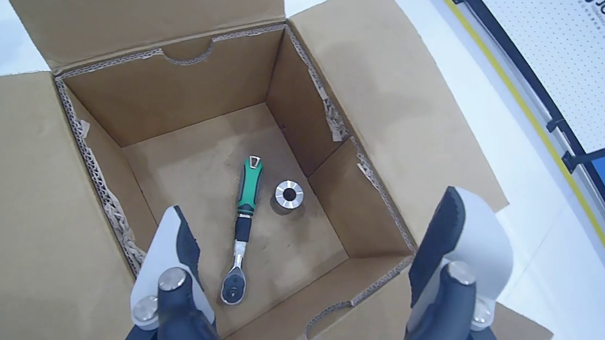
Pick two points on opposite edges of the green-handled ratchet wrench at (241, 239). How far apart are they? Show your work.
True size ≈ 19.4 cm
Edge pixels: (230, 305), (257, 156)
Size in pixels = √((257 - 230)² + (305 - 156)²) = 151 px
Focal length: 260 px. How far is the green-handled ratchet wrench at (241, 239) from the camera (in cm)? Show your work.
Distance from the camera = focal length × true size / size in pixels = 260 × 19.4 / 151 = 33.4 cm
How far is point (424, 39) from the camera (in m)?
1.679
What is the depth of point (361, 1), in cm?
29.7
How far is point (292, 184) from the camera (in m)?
0.355
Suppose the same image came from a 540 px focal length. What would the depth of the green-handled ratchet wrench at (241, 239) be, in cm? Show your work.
Distance from the camera = focal length × true size / size in pixels = 540 × 19.4 / 151 = 69.4 cm
